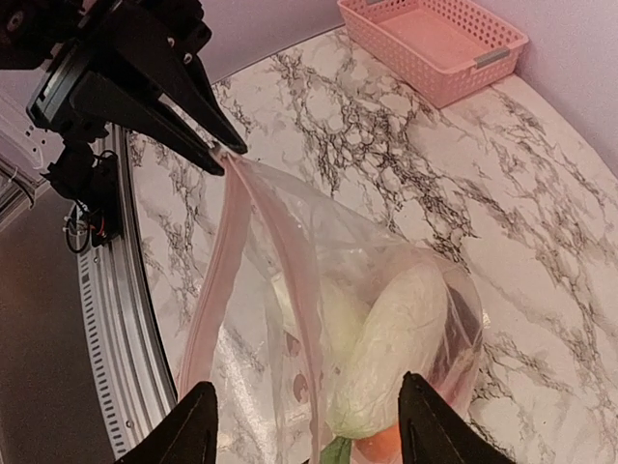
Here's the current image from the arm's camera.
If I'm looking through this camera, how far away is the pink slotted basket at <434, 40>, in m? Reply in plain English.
Along the camera's viewing axis, the pink slotted basket at <434, 40> is 0.53 meters out.
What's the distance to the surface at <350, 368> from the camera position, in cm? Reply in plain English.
Along the camera's viewing axis, the surface at <350, 368> is 19 centimeters out.
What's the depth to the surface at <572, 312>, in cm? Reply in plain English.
The surface at <572, 312> is at a depth of 30 centimeters.
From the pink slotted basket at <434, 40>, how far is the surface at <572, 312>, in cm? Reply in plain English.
From the pink slotted basket at <434, 40> to the surface at <572, 312> it is 52 centimeters.
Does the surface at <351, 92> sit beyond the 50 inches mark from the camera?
No.
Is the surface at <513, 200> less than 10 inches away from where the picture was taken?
No.
